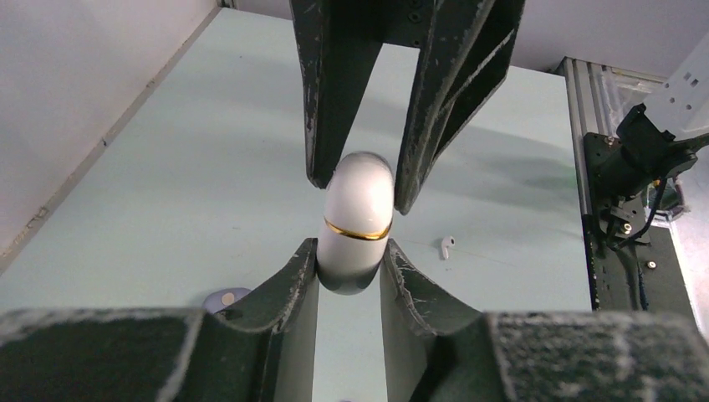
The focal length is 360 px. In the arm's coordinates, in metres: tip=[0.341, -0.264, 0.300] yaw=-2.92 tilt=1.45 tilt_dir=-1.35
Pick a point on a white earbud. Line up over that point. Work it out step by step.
White earbud: pixel (449, 242)
Spot straight below the gripper: (353, 247)
Gap right in the image: about 0.136 m
Gap up in the image: about 0.151 m
Image right, in the arm's axes = (cos(yaw), sin(yaw)) = (cos(-2.92), sin(-2.92)) = (-0.976, -0.220)
Image up, in the arm's axes = (-sin(yaw), cos(yaw)) = (0.220, -0.976)
Move = gap right * image right + gap up * image up = 0.136 * (-0.976, -0.220) + 0.151 * (0.220, -0.976) = (-0.100, -0.177) m
Target = tip + move = (0.341, -0.264) + (-0.100, -0.177) = (0.241, -0.441) m
Length of the move = sqrt((-0.100)^2 + (-0.177)^2) = 0.203 m
Lined up already (within 0.02 m)? 0.203 >= 0.02, so no
